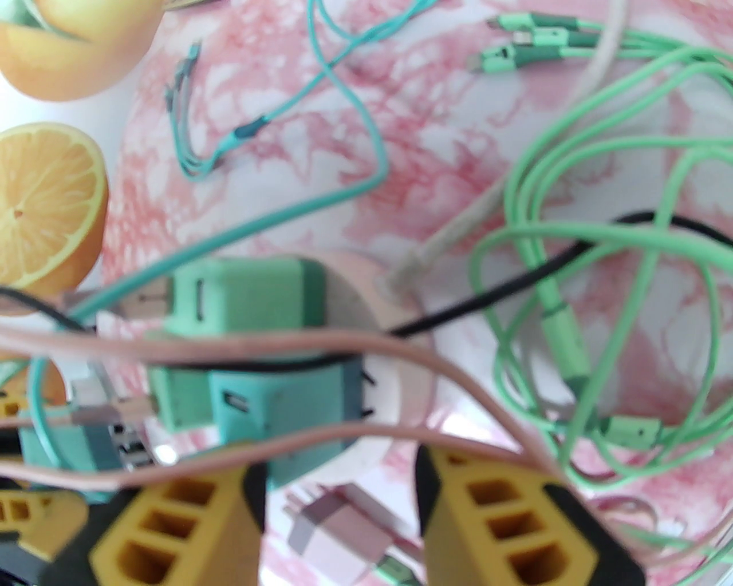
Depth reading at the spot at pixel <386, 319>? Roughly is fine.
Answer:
13 centimetres
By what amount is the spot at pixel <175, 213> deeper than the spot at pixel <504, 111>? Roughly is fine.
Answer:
15 centimetres
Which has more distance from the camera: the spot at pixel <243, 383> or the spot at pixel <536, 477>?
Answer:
The spot at pixel <243, 383>
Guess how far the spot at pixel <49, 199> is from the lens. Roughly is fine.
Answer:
38 centimetres
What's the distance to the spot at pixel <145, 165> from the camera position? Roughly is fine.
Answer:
32 centimetres
